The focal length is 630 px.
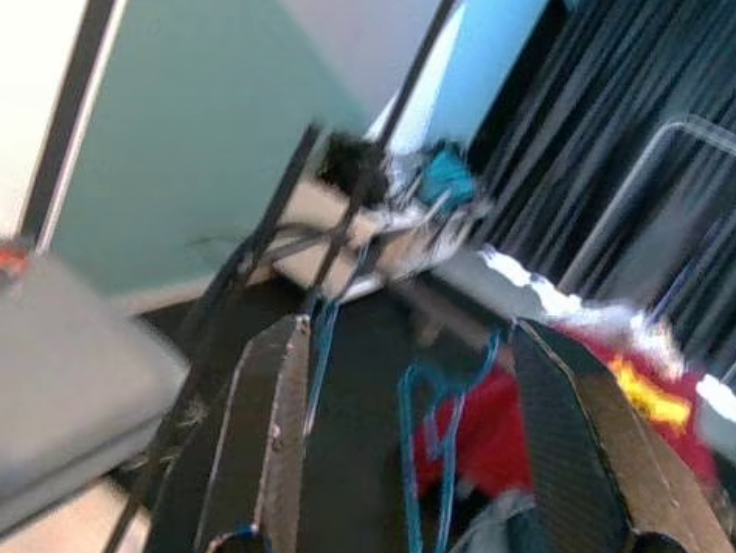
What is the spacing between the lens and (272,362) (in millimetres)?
94

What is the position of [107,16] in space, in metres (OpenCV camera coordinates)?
(-0.566, -0.568, 1.336)

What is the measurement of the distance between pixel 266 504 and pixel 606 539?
0.128ft

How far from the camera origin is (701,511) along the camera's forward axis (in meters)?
0.072

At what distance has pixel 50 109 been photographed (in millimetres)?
1352

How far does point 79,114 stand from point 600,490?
61.64 inches

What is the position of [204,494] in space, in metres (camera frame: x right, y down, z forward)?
(-0.019, 0.025, 0.073)

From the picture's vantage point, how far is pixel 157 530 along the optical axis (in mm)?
73

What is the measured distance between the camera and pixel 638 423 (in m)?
0.083

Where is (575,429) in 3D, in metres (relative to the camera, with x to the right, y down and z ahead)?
(0.028, 0.020, 0.084)

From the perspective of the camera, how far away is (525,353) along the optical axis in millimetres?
107

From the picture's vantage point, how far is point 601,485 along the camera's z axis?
7.5 cm

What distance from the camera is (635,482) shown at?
0.074m

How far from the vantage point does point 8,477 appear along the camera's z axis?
969mm

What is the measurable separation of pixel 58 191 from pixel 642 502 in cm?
164.0
